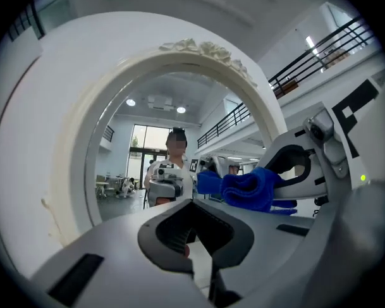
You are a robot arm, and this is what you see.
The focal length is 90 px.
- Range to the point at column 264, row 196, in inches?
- 3.2 in.
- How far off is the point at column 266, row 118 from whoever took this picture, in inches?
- 9.7 in.
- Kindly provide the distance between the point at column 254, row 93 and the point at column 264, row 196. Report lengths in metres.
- 0.299 m.
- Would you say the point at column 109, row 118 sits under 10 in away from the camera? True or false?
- True.
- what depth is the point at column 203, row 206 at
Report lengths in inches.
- 3.5 in.
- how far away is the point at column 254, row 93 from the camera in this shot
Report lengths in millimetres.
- 234 mm.
